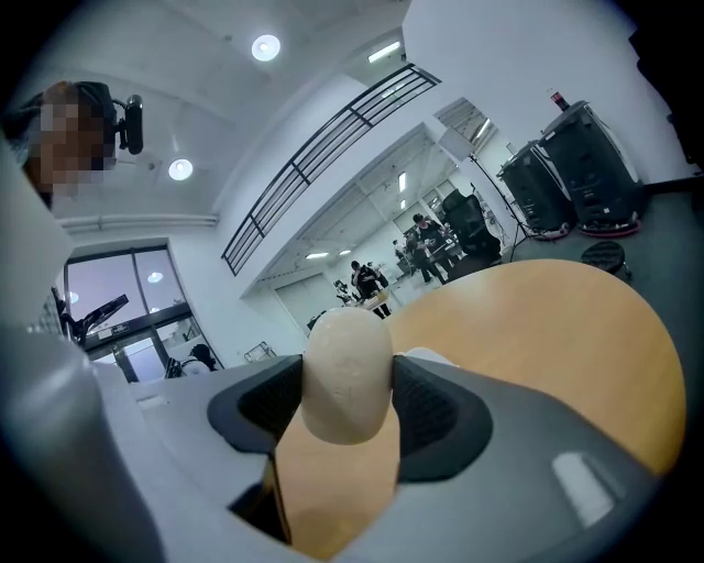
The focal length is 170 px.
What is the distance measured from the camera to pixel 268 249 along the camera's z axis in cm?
309.7

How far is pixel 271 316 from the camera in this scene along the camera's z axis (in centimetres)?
429.7

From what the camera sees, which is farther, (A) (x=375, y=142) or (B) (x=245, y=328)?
(B) (x=245, y=328)

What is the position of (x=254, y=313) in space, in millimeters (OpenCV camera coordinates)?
(-2520, 931, 3918)

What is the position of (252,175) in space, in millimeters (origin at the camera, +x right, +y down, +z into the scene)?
(-2242, -2342, 3076)

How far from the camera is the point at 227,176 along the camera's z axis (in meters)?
3.063

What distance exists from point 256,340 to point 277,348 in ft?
1.920

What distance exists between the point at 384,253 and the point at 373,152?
13.480 ft

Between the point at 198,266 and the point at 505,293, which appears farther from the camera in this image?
the point at 198,266

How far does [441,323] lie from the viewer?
481 mm

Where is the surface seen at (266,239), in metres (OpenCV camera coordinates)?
(-1.689, -0.785, 3.058)

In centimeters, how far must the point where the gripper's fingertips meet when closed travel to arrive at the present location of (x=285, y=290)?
560.1

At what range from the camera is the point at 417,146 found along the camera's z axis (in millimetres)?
2622

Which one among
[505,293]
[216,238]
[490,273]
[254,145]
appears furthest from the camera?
[216,238]

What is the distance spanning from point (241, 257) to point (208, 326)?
1773 mm

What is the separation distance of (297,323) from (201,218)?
4.059m

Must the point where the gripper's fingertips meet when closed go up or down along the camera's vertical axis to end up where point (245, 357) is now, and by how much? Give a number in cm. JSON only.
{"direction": "down", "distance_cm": 169.5}

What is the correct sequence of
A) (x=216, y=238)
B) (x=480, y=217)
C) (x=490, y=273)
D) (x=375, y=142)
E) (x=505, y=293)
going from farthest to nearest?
(x=216, y=238), (x=375, y=142), (x=480, y=217), (x=490, y=273), (x=505, y=293)

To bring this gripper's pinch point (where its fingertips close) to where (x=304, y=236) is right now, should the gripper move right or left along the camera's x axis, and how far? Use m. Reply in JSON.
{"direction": "left", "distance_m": 1.004}

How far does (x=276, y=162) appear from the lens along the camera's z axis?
2.846 metres

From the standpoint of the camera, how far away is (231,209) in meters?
3.475

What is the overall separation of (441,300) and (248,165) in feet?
15.015

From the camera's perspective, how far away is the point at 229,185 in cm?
330.9

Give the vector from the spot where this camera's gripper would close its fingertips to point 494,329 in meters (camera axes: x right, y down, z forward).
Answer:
(0.337, 0.065, 0.196)

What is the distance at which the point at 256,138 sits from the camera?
266.7 centimetres

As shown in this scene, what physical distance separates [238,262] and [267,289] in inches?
49.58

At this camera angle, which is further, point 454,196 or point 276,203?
point 276,203
